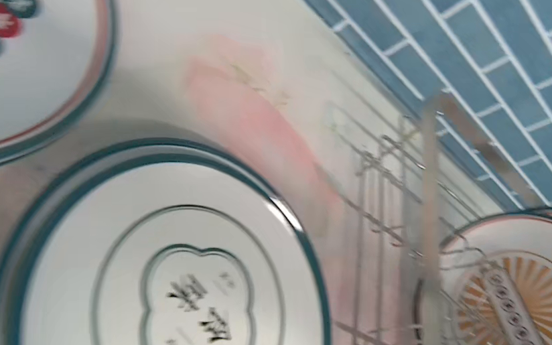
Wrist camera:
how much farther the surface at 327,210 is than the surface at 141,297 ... 14.8 cm.
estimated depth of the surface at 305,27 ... 47.0 cm.
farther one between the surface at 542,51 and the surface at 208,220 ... The surface at 542,51.
